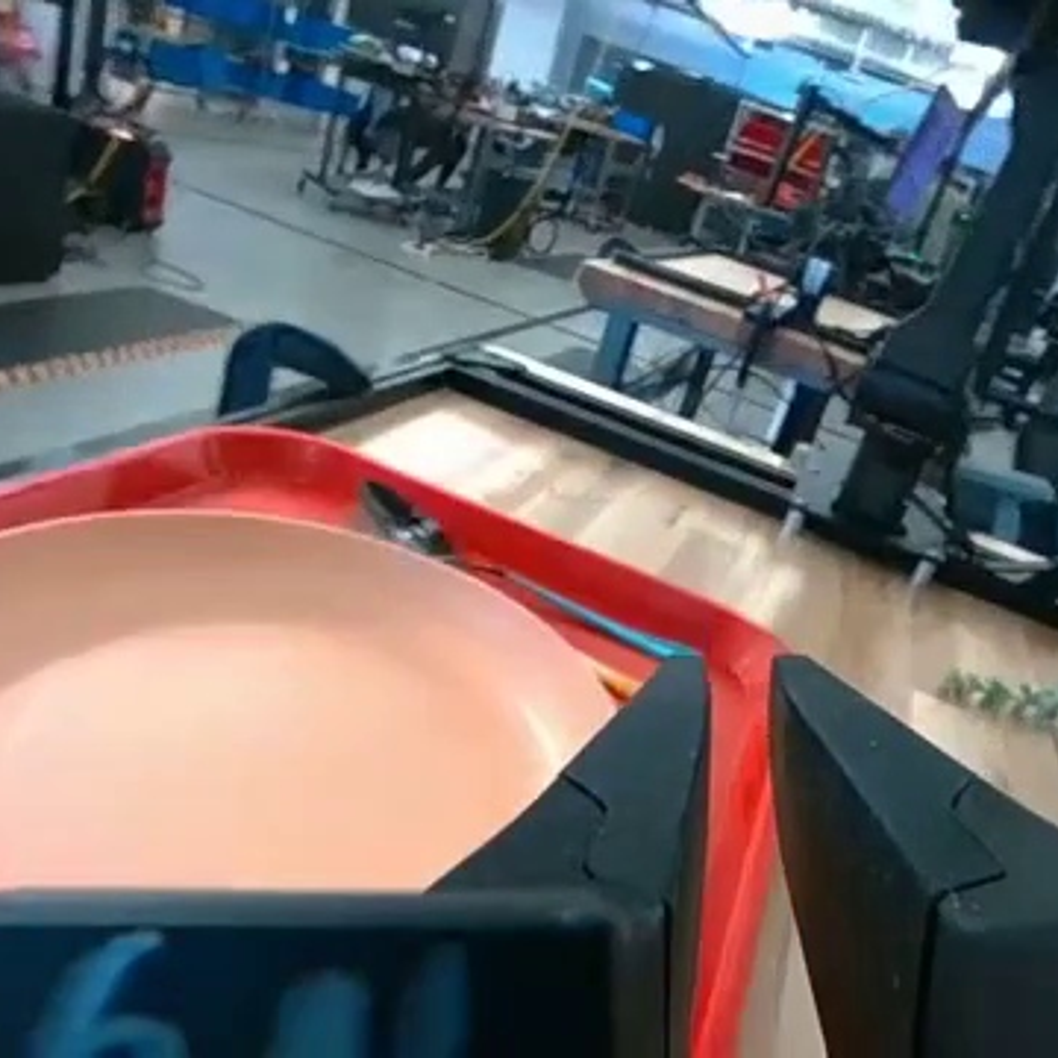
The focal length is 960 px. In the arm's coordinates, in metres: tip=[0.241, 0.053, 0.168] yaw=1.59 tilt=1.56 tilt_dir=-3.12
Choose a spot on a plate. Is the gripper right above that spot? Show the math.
Plate: pixel (157, 706)
Going straight down, the gripper lands: below the picture
Gap right in the picture ≈ -0.148 m
Gap up in the picture ≈ 0.198 m
Picture right, in the arm's axes = (cos(yaw), sin(yaw)) = (cos(1.59), sin(1.59)) = (-0.019, 1.000)
Picture up, in the arm's axes = (-sin(yaw), cos(yaw)) = (-1.000, -0.019)
Move = gap right · picture right + gap up · picture up = -0.148 · (-0.019, 1.000) + 0.198 · (-1.000, -0.019) = (-0.195, -0.152) m
Goal = tip + move = (0.241, 0.053) + (-0.195, -0.152) = (0.046, -0.099) m
Length of the move = √((-0.195)² + (-0.152)²) = 0.247 m
Lined up (within 0.02 m)? 0.247 ≥ 0.02, so no
